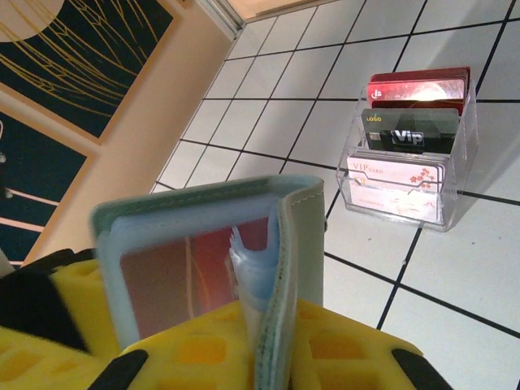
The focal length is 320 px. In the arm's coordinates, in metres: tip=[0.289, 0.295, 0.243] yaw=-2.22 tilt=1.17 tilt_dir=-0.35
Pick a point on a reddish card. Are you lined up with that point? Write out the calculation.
Reddish card: at (183, 280)
Where the gripper would land if it went straight down: (441, 380)
Offset right in the image ≈ -0.029 m
Offset up in the image ≈ 0.015 m
Image right, in the arm's axes = (cos(yaw), sin(yaw)) = (cos(-2.22), sin(-2.22)) = (-0.605, -0.797)
Image up, in the arm's axes = (-sin(yaw), cos(yaw)) = (0.797, -0.605)
Move = offset right × image right + offset up × image up = -0.029 × (-0.605, -0.797) + 0.015 × (0.797, -0.605) = (0.030, 0.014) m
New position = tip + move = (0.289, 0.295) + (0.030, 0.014) = (0.319, 0.309) m
Distance to move = √(0.030² + 0.014²) = 0.033 m
Lined up (within 0.02 m)? 0.033 ≥ 0.02, so no
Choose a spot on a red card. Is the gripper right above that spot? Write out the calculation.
Red card: at (418, 85)
Where the gripper would land if it went straight down: (441, 380)
Offset right in the image ≈ 0.067 m (as if seen from straight overhead; perspective puts the point's pixel left of the landing spot)
Offset up in the image ≈ 0.215 m
Image right, in the arm's axes = (cos(yaw), sin(yaw)) = (cos(-2.22), sin(-2.22)) = (-0.605, -0.797)
Image up, in the arm's axes = (-sin(yaw), cos(yaw)) = (0.797, -0.605)
Move = offset right × image right + offset up × image up = 0.067 × (-0.605, -0.797) + 0.215 × (0.797, -0.605) = (0.131, -0.183) m
New position = tip + move = (0.289, 0.295) + (0.131, -0.183) = (0.420, 0.112) m
Distance to move = √(0.131² + (-0.183)²) = 0.225 m
Lined up (within 0.02 m)? 0.225 ≥ 0.02, so no
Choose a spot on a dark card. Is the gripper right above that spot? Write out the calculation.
Dark card: at (410, 134)
Where the gripper would land if it went straight down: (441, 380)
Offset right in the image ≈ 0.046 m (as if seen from straight overhead; perspective puts the point's pixel left of the landing spot)
Offset up in the image ≈ 0.191 m
Image right, in the arm's axes = (cos(yaw), sin(yaw)) = (cos(-2.22), sin(-2.22)) = (-0.605, -0.797)
Image up, in the arm's axes = (-sin(yaw), cos(yaw)) = (0.797, -0.605)
Move = offset right × image right + offset up × image up = 0.046 × (-0.605, -0.797) + 0.191 × (0.797, -0.605) = (0.124, -0.152) m
New position = tip + move = (0.289, 0.295) + (0.124, -0.152) = (0.413, 0.143) m
Distance to move = √(0.124² + (-0.152)²) = 0.196 m
Lined up (within 0.02 m)? 0.196 ≥ 0.02, so no
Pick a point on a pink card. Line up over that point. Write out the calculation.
Pink card: at (394, 175)
Where the gripper would land if it went straight down: (441, 380)
Offset right in the image ≈ 0.020 m (as if seen from straight overhead; perspective puts the point's pixel left of the landing spot)
Offset up in the image ≈ 0.159 m
Image right, in the arm's axes = (cos(yaw), sin(yaw)) = (cos(-2.22), sin(-2.22)) = (-0.605, -0.797)
Image up, in the arm's axes = (-sin(yaw), cos(yaw)) = (0.797, -0.605)
Move = offset right × image right + offset up × image up = 0.020 × (-0.605, -0.797) + 0.159 × (0.797, -0.605) = (0.115, -0.112) m
New position = tip + move = (0.289, 0.295) + (0.115, -0.112) = (0.404, 0.183) m
Distance to move = √(0.115² + (-0.112)²) = 0.161 m
Lined up to begin with (within 0.02 m)? 0.161 ≥ 0.02, so no
